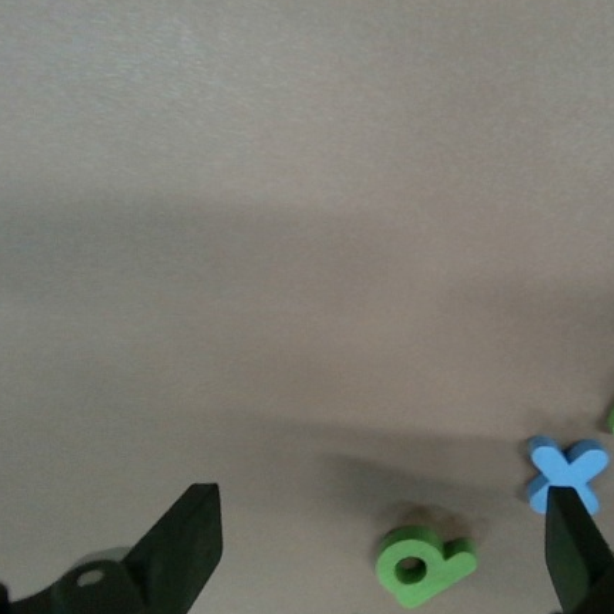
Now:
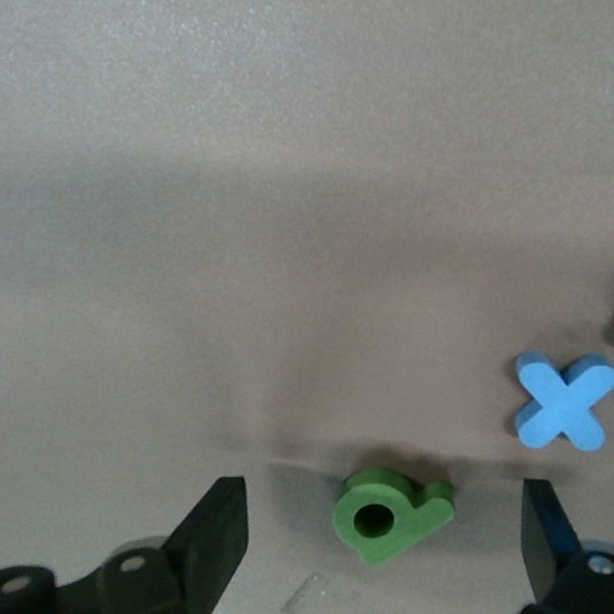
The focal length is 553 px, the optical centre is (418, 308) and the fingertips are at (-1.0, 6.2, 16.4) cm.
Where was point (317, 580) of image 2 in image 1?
out of view
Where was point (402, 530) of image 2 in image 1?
[434, 579]
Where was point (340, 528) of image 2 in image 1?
[382, 576]
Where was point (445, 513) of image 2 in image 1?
[469, 565]
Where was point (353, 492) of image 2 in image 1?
[394, 546]
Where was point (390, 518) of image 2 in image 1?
[424, 568]
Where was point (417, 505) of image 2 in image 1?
[446, 558]
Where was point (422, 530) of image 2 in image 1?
[450, 579]
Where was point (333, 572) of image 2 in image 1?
[372, 613]
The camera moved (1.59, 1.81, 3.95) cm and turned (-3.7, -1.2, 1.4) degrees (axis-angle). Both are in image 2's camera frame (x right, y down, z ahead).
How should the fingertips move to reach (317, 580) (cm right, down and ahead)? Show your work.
Match in image 1: out of view, so can't triangulate
Depth by eye ≈ 17.0 cm
Right of the camera = (x - centre x) * depth / focal length = (317 - 418) * 17.0 / 553 = -3.1 cm
Down from the camera = (y - centre y) * depth / focal length = (580 - 308) * 17.0 / 553 = 8.4 cm
Offset = (right, down, depth) - fingertips = (-3.1, 8.4, 17.0) - (-1.0, 6.2, 16.4) = (-2.1, 2.2, 0.6) cm
Between the fingers? no
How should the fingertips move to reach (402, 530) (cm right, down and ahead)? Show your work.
Match in image 1: (434, 579)
Lens distortion: small
Without the rotation = (434, 579) rotated by (3.7, 1.2, -1.4) degrees = (451, 536)
Parallax in x = 451 - 402 = 49 px
Pixels from centre = 451 - 418 = 33 px
Depth = (focal length * move right - pixels from centre * move ahead) / parallax = (553 * 1.59 - 33 * 3.95) / 49 = (879.27 - 130.35) / 49 = 748.92 / 49 = 15.3 cm
Right of the camera = (x - centre x) * depth / focal length = (402 - 418) * 15.3 / 553 = -0.4 cm
Down from the camera = (y - centre y) * depth / focal length = (530 - 308) * 15.3 / 553 = 6.1 cm
Offset = (right, down, depth) - fingertips = (-0.4, 6.1, 15.3) - (-1.0, 6.2, 16.4) = (0.6, -0.1, -1.1) cm
Between the fingers? yes
